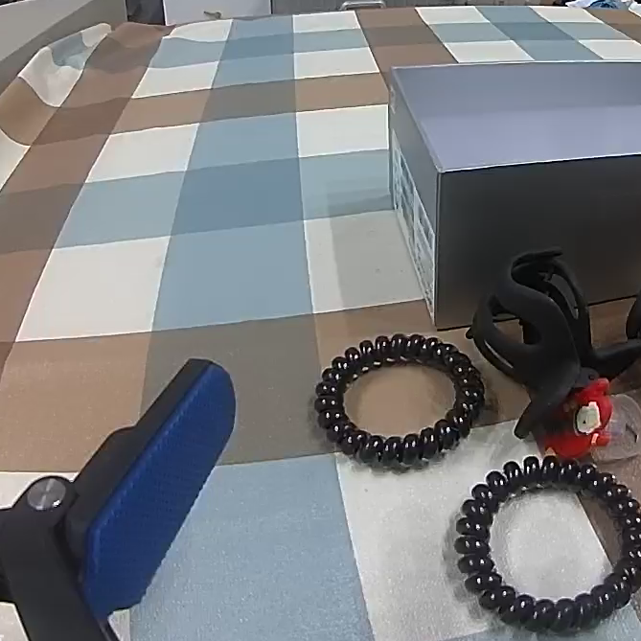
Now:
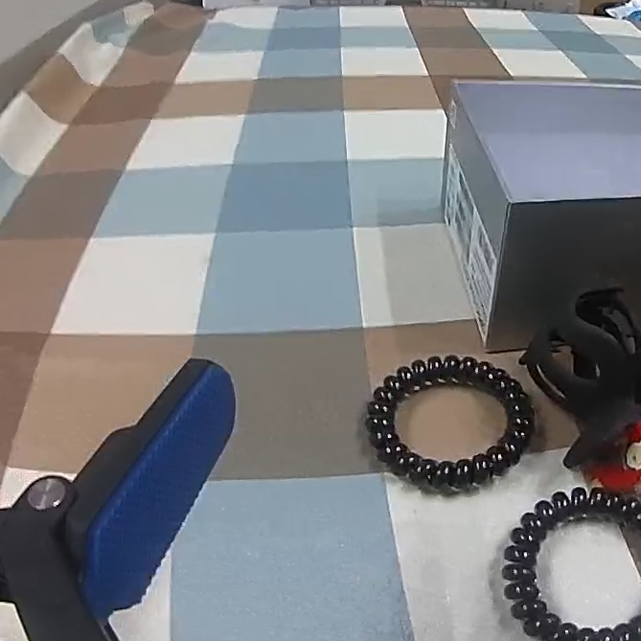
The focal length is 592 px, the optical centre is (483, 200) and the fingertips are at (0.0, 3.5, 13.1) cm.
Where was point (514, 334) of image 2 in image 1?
[459, 309]
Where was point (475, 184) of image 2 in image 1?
[413, 164]
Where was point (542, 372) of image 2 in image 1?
[491, 345]
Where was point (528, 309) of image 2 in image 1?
[466, 279]
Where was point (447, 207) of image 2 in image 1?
[395, 193]
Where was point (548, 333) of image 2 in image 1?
[490, 303]
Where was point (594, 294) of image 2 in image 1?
[531, 259]
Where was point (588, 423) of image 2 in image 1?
[538, 392]
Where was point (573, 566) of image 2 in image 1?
[529, 536]
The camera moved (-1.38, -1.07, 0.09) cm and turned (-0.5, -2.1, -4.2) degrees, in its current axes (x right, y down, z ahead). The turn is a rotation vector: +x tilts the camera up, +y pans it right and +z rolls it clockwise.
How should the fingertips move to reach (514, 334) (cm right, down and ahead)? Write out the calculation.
In image 1: (459, 309)
Lens distortion: small
Without the rotation = (459, 309) rotated by (0.5, 2.1, 4.2) degrees = (473, 302)
Parallax in x = 473 - 514 = -41 px
Pixels from centre = 473 - 483 = -10 px
Depth = (focal length * move right - pixels from centre * move ahead) / parallax = (592 * (-1.38) - (-10) * 0.09) / (-41) = (-816.96 - (-0.9)) / (-41) = -816.06 / (-41) = 19.9 cm
Right of the camera = (x - centre x) * depth / focal length = (514 - 483) * 19.9 / 592 = 1.0 cm
Down from the camera = (y - centre y) * depth / focal length = (334 - 200) * 19.9 / 592 = 4.5 cm
Offset = (right, down, depth) - fingertips = (1.0, 4.5, 19.9) - (0.0, 3.5, 13.1) = (1.0, 1.0, 6.8) cm
If I closed now, would that point be between the fingertips? no
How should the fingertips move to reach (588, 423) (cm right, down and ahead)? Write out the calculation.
In image 1: (538, 392)
Lens distortion: too large to triangulate
Estimated depth: about 16.6 cm
Right of the camera: about 3.2 cm
Down from the camera: about 6.7 cm
Offset = (right, down, depth) - fingertips = (3.2, 6.7, 16.6) - (0.0, 3.5, 13.1) = (3.2, 3.2, 3.5) cm
If I closed now, would that point be between the fingertips? no
